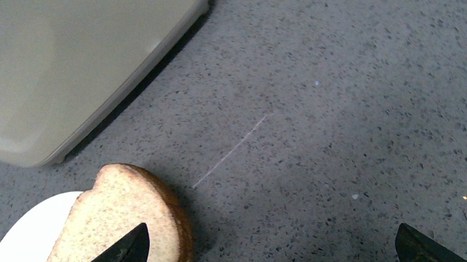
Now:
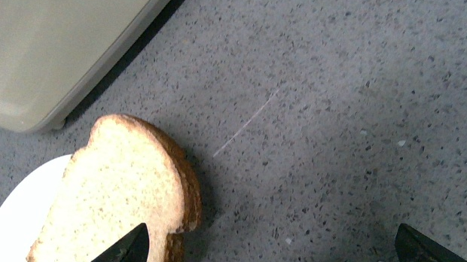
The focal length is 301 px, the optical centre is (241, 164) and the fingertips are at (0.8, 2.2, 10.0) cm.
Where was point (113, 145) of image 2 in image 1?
[116, 190]
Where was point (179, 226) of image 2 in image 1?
out of view
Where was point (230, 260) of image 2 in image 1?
out of view
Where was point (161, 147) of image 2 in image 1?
[160, 197]
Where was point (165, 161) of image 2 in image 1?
[163, 209]
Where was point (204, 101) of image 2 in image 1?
[194, 148]
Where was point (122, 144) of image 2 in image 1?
[124, 191]
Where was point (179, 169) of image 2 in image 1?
[175, 217]
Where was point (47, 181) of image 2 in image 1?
[51, 214]
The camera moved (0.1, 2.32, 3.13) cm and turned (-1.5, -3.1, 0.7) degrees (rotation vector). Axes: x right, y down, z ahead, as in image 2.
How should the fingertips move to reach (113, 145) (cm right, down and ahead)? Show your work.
Match in image 1: (116, 190)
Lens distortion: small
Without the rotation = (116, 190) rotated by (1.5, 3.1, -0.7) degrees = (135, 183)
Disparity in y = 183 - 145 = 38 px
Pixels from centre = 183 - 164 = 19 px
Depth = (focal length · move down - pixels from centre · move ahead) / disparity = (301 · 2.32 - 19 · 3.13) / 38 = (698.32 - 59.47) / 38 = 638.85 / 38 = 16.8 cm
Right of the camera = (x - centre x) · depth / focal length = (113 - 241) · 16.8 / 301 = -7.1 cm
Down from the camera = (y - centre y) · depth / focal length = (145 - 164) · 16.8 / 301 = -1.1 cm
Offset = (right, down, depth) - fingertips = (-7.1, -1.1, 16.8) - (0.8, 2.2, 10.0) = (-7.9, -3.3, 6.8) cm
Between the fingers? no
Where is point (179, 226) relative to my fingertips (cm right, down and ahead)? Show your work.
Match in image 1: out of view, so can't triangulate
Depth by eye ≈ 13.0 cm
Right of the camera = (x - centre x) · depth / focal length = (179 - 241) · 13.0 / 301 = -2.7 cm
Down from the camera = (y - centre y) · depth / focal length = (226 - 164) · 13.0 / 301 = 2.7 cm
Offset = (right, down, depth) - fingertips = (-2.7, 2.7, 13.0) - (0.8, 2.2, 10.0) = (-3.5, 0.5, 3.0) cm
Between the fingers? no
